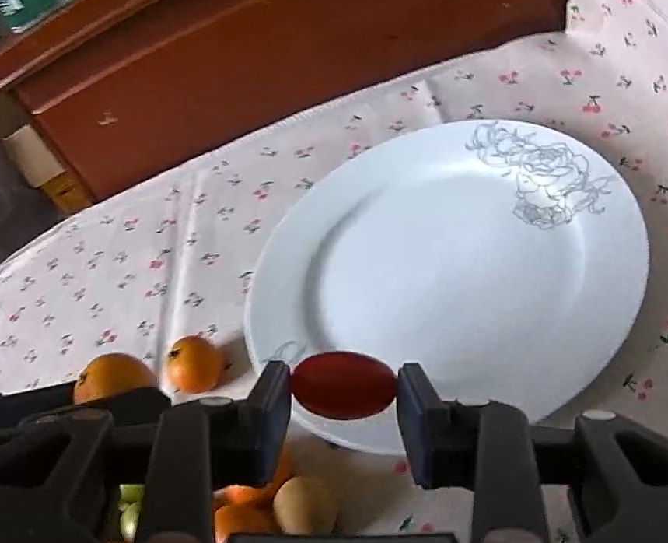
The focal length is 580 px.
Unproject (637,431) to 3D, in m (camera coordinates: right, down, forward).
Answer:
(0.047, 0.026, 0.079)

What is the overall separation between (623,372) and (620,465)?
0.550ft

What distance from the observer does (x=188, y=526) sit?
0.206 feet

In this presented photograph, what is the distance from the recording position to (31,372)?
375 millimetres

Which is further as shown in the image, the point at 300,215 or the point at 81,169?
the point at 81,169

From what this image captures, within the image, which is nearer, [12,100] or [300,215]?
[300,215]

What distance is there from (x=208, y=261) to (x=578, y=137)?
24.5 centimetres

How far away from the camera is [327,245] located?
328 mm

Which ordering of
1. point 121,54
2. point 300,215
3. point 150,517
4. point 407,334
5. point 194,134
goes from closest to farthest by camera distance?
1. point 150,517
2. point 407,334
3. point 300,215
4. point 121,54
5. point 194,134

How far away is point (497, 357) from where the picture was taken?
0.786 feet

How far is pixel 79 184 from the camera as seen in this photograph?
478 millimetres

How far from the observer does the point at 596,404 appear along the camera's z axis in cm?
21.4

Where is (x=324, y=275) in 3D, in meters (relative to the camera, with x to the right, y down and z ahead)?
(-0.005, 0.002, 0.315)

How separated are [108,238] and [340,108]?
211 millimetres

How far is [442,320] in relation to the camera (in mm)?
267

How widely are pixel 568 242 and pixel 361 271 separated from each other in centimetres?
10.9

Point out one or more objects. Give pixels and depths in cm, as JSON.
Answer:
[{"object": "plate", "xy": [450, 262], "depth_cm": 28.8}, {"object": "dark red oval fruit", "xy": [345, 388], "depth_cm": 13.4}]

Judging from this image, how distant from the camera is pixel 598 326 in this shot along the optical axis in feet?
0.737
